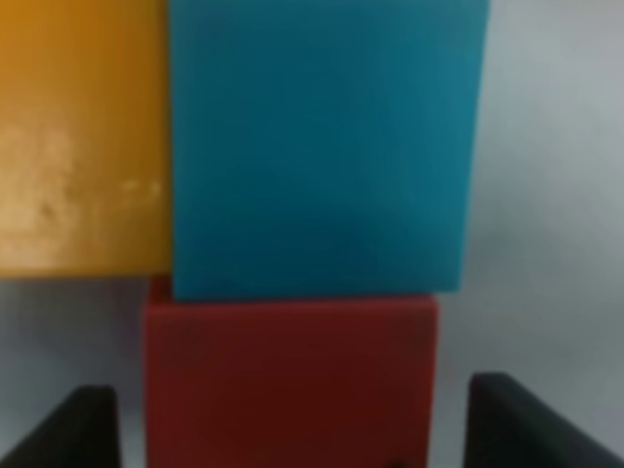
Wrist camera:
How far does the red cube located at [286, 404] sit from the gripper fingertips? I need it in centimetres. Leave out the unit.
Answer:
1.9
